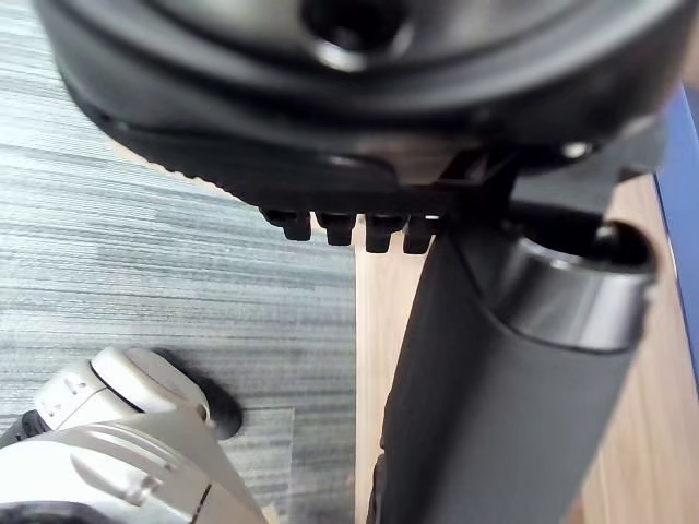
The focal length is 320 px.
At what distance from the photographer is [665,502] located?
0.206 m

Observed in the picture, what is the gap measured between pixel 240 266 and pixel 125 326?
0.660 ft

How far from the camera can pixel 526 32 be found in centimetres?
3.5

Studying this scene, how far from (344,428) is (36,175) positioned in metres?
0.676

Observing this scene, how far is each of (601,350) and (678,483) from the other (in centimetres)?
28.6

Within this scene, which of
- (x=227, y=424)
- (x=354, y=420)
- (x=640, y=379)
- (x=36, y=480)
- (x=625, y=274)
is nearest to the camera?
(x=625, y=274)

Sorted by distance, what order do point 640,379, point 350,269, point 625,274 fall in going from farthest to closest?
point 350,269, point 640,379, point 625,274

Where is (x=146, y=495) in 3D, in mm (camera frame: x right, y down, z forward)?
(-101, 102, 152)

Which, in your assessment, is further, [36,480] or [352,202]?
[36,480]

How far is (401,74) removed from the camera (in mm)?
40

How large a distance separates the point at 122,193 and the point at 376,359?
532 mm

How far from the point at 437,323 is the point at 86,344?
2.068 feet

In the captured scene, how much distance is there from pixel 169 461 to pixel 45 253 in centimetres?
53.3

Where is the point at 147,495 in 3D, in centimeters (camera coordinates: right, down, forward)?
(-10.1, 10.3, 15.2)

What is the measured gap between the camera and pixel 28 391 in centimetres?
46.1

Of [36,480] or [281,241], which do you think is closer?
[36,480]

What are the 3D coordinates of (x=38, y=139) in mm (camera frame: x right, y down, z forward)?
(-546, -233, 541)

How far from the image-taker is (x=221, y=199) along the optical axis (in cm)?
62.2

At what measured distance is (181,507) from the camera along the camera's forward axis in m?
0.154

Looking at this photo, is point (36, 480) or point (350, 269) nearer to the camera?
point (36, 480)

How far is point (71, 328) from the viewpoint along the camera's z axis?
49.8cm

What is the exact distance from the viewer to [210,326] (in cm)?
56.5

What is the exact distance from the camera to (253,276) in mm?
610
